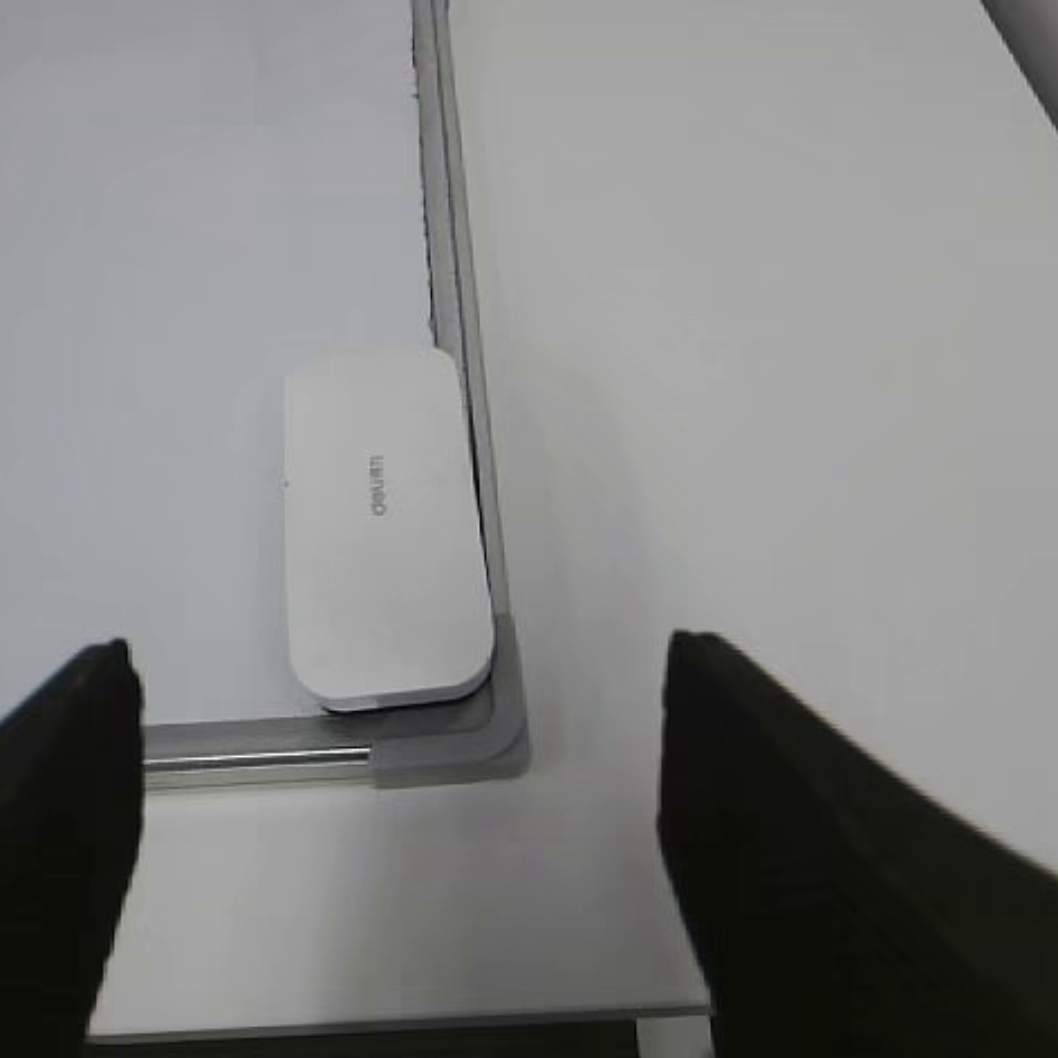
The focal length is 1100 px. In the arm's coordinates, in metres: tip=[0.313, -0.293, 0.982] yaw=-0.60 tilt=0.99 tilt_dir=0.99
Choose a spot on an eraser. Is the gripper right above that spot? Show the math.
Eraser: at (382, 532)
Spot straight below the gripper: (410, 987)
Error right in the image ≈ -0.006 m
Error up in the image ≈ 0.136 m
Image right, in the arm's axes = (cos(yaw), sin(yaw)) = (cos(-0.60), sin(-0.60)) = (0.825, -0.565)
Image up, in the arm's axes = (-sin(yaw), cos(yaw)) = (0.565, 0.825)
Move = error right · image right + error up · image up = -0.006 · (0.825, -0.565) + 0.136 · (0.565, 0.825) = (0.072, 0.116) m
Goal = tip + move = (0.313, -0.293) + (0.072, 0.116) = (0.385, -0.177) m
Distance to move = √(0.072² + 0.116²) = 0.137 m
Lined up (within 0.02 m)? 0.137 ≥ 0.02, so no
